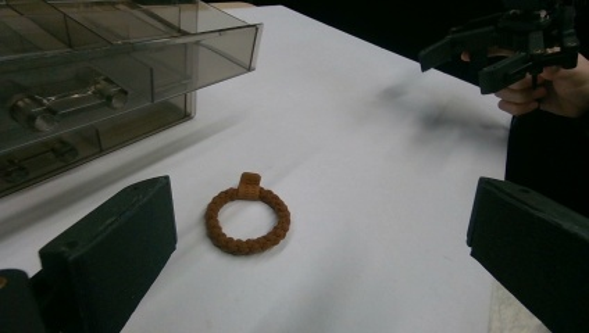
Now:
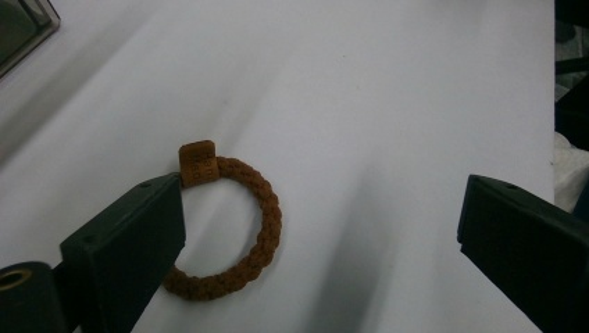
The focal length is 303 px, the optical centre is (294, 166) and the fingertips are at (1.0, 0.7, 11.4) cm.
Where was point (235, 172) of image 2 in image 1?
[268, 196]
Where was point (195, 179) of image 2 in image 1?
[245, 194]
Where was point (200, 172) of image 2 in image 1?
[248, 190]
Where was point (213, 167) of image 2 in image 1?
[256, 190]
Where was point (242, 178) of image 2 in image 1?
[271, 200]
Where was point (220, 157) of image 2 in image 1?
[261, 187]
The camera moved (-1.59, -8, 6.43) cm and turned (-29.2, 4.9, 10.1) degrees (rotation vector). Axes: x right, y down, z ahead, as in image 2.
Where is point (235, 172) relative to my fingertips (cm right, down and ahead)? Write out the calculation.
Match in image 1: (268, 196)
Lens distortion: small
With the camera's turn undone = (268, 196) rotated by (29.2, -4.9, -10.1) degrees = (229, 41)
Parallax in y = 41 - 172 = -131 px
Pixels from centre = 41 - 166 = -125 px
Depth = (focal length * move down - pixels from centre * move ahead) / parallax = (303 * (-8) - (-125) * 6.43) / (-131) = (-2424 - (-803.75)) / (-131) = -1620.25 / (-131) = 12.4 cm
Right of the camera = (x - centre x) * depth / focal length = (235 - 294) * 12.4 / 303 = -2.4 cm
Down from the camera = (y - centre y) * depth / focal length = (172 - 166) * 12.4 / 303 = 0.2 cm
Offset = (right, down, depth) - fingertips = (-2.4, 0.2, 12.4) - (1.0, 0.7, 11.4) = (-3.4, -0.5, 1.0) cm
Is that point where the fingertips would close? maybe
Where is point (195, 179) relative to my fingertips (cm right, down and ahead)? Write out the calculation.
Match in image 1: (245, 194)
Lens distortion: small
With the camera's turn undone = (245, 194) rotated by (29.2, -4.9, -10.1) degrees = (204, 44)
Parallax in y = 44 - 179 = -135 px
Pixels from centre = 44 - 166 = -122 px
Depth = (focal length * move down - pixels from centre * move ahead) / parallax = (303 * (-8) - (-122) * 6.43) / (-135) = (-2424 - (-784.46)) / (-135) = -1639.54 / (-135) = 12.1 cm
Right of the camera = (x - centre x) * depth / focal length = (195 - 294) * 12.1 / 303 = -4.0 cm
Down from the camera = (y - centre y) * depth / focal length = (179 - 166) * 12.1 / 303 = 0.5 cm
Offset = (right, down, depth) - fingertips = (-4.0, 0.5, 12.1) - (1.0, 0.7, 11.4) = (-5.0, -0.2, 0.7) cm
Is that point where the fingertips would close? maybe
